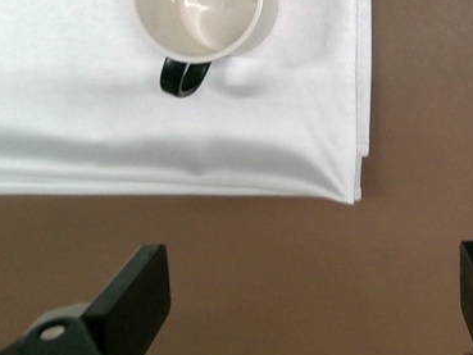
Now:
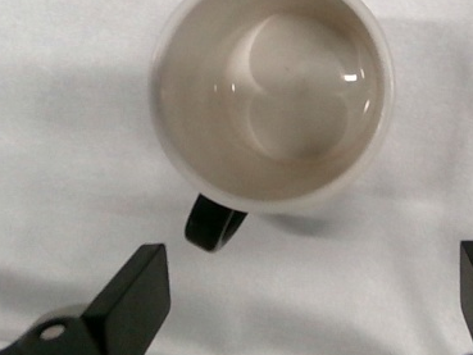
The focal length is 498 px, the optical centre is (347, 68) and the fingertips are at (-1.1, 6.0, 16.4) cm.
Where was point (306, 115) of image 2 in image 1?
[233, 21]
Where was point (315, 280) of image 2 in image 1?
[250, 123]
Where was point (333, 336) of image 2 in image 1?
[264, 155]
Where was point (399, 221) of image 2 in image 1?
[298, 81]
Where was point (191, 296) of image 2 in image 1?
[173, 140]
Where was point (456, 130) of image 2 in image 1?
[326, 20]
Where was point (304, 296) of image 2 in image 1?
[244, 133]
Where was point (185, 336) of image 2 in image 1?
[171, 163]
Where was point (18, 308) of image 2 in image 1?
[66, 158]
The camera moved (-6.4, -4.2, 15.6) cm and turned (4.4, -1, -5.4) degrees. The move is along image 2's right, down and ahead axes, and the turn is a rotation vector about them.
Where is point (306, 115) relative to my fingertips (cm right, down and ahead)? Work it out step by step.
Match in image 1: (233, 21)
Lens distortion: small
With the camera's turn undone = (233, 21) rotated by (-4.4, 1, 5.4) degrees = (246, 49)
Shift in y = 49 − 115 = -66 px
Pixels from centre = 49 − 68 = -19 px
Depth = (focal length × move down − pixels from centre × move ahead) / shift = (498 × (-4.2) − (-19) × 15.6) / (-66) = (-2091.6 − (-296.4)) / (-66) = -1795.2 / (-66) = 27.2 cm
Right of the camera = (x − centre x) × depth / focal length = (306 − 347) × 27.2 / 498 = -2.2 cm
Down from the camera = (y − centre y) × depth / focal length = (115 − 68) × 27.2 / 498 = 2.6 cm
From the fingertips = (right, down, depth) − fingertips = (-2.2, 2.6, 27.2) − (-1.1, 6.0, 16.4) = (-1.1, -3.4, 10.8) cm
If I closed now, would that point be between the fingertips? no
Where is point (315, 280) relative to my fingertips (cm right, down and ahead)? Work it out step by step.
Match in image 1: (250, 123)
Lens distortion: small
With the camera's turn undone = (250, 123) rotated by (-4.4, 1, 5.4) degrees = (251, 153)
Shift in y = 153 − 280 = -127 px
Pixels from centre = 153 − 68 = 85 px
Depth = (focal length × move down − pixels from centre × move ahead) / shift = (498 × (-4.2) − 85 × 15.6) / (-127) = (-2091.6 − 1326) / (-127) = -3417.6 / (-127) = 26.9 cm
Right of the camera = (x − centre x) × depth / focal length = (315 − 347) × 26.9 / 498 = -1.7 cm
Down from the camera = (y − centre y) × depth / focal length = (280 − 68) × 26.9 / 498 = 11.5 cm
From the fingertips = (right, down, depth) − fingertips = (-1.7, 11.5, 26.9) − (-1.1, 6.0, 16.4) = (-0.6, 5.5, 10.5) cm
If I closed now, would that point be between the fingertips? no
